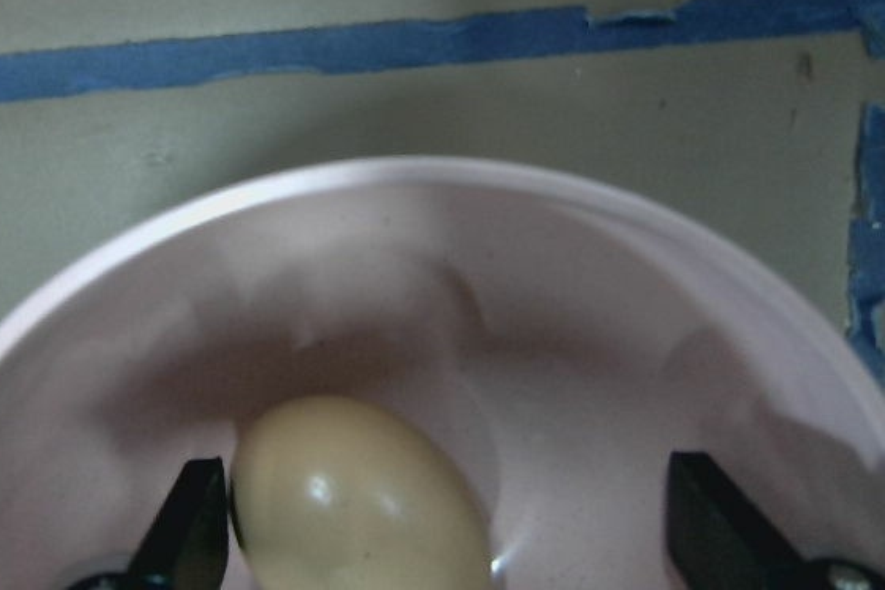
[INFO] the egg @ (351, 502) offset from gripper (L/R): Left by 0.018 m.
